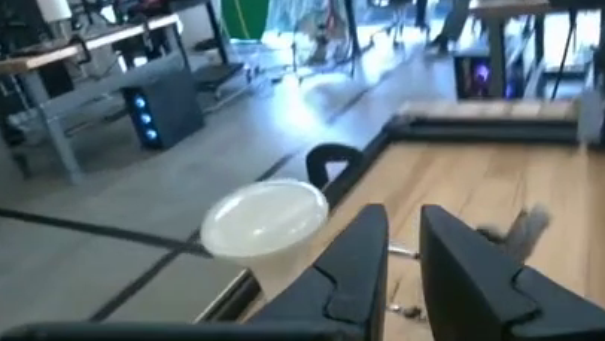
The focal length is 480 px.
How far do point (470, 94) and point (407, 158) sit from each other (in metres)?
1.949

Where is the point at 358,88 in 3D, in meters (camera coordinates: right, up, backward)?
(0.457, 0.665, -3.860)

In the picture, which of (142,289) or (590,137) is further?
(142,289)

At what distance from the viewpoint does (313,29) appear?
14.589ft

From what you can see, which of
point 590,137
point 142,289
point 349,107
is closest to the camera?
point 590,137

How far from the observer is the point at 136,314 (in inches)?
75.88

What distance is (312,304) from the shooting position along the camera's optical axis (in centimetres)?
6.4

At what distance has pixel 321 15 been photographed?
4.365m

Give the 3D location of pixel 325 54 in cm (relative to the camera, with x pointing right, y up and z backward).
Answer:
(21.9, 107.2, -440.1)

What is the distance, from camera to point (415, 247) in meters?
0.550

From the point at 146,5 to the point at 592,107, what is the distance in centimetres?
383.7

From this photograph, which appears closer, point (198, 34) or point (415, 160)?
point (415, 160)

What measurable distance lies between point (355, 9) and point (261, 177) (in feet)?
7.148

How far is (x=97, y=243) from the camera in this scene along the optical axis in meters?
2.520

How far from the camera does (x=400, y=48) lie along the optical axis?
14.323 feet

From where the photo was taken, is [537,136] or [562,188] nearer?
[562,188]

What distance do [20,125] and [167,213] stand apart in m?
1.731

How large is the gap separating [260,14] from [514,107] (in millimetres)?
4130

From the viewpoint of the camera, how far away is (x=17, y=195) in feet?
11.101

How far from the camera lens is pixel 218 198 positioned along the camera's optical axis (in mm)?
2659

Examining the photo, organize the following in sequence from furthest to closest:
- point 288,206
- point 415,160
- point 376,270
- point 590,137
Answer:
1. point 415,160
2. point 590,137
3. point 288,206
4. point 376,270

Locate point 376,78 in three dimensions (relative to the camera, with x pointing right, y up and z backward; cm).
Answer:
(62.7, 78.2, -400.5)

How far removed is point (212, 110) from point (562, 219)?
381.2 centimetres
